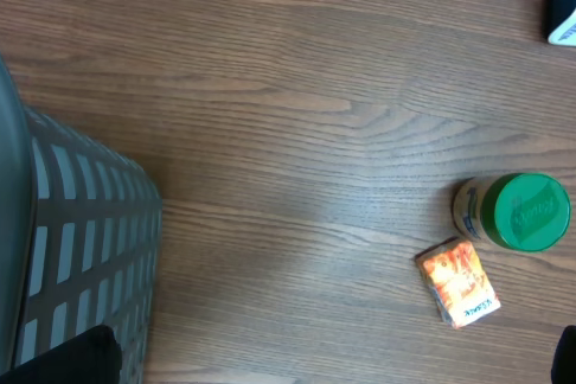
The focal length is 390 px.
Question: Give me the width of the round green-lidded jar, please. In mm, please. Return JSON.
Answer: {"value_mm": 61}

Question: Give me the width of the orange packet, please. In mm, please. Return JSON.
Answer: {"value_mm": 52}

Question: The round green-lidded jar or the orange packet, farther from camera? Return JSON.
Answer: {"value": "orange packet"}

